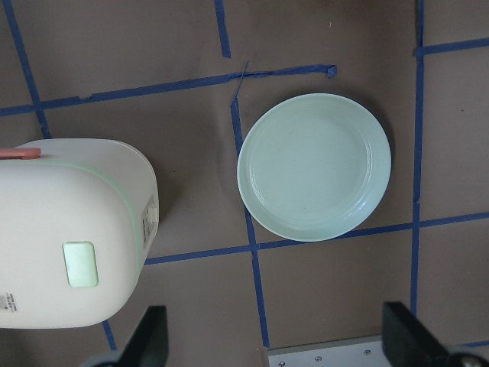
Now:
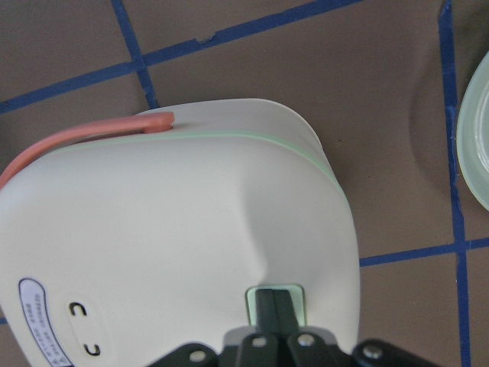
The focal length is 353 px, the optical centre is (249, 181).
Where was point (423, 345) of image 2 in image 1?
[235, 319]
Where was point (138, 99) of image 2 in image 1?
[35, 130]
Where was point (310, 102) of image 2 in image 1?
[154, 145]
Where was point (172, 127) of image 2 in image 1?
[39, 156]
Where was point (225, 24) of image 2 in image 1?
[99, 90]
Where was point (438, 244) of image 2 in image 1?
[239, 245]
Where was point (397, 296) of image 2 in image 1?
[215, 281]
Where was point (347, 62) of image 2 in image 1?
[177, 123]
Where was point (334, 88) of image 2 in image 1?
[169, 138]
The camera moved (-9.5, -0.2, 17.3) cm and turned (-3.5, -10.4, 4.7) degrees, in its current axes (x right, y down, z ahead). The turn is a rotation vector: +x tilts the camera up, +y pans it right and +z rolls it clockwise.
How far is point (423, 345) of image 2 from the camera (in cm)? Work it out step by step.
Same point in image 1: (235, 319)
Lens distortion: small
With the camera's turn undone = (235, 319) rotated by (3.5, 10.4, -4.7) degrees = (309, 294)
Disparity in x = 309 - 423 = -114 px
Pixels from centre = 309 - 249 = 60 px
Depth = (focal length × move right - pixels from centre × move ahead) / disparity = (353 × (-9.5) - 60 × 17.3) / (-114) = (-3353.5 - 1038) / (-114) = -4391.5 / (-114) = 38.5 cm
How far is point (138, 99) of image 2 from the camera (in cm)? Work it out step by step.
Same point in image 1: (35, 130)
Lens distortion: small
With the camera's turn undone = (35, 130) rotated by (3.5, 10.4, -4.7) degrees = (109, 127)
Disparity in x = 109 - 138 = -29 px
Pixels from centre = 109 - 249 = -140 px
Depth = (focal length × move right - pixels from centre × move ahead) / disparity = (353 × (-9.5) - (-140) × 17.3) / (-29) = (-3353.5 - (-2422)) / (-29) = -931.5 / (-29) = 32.1 cm
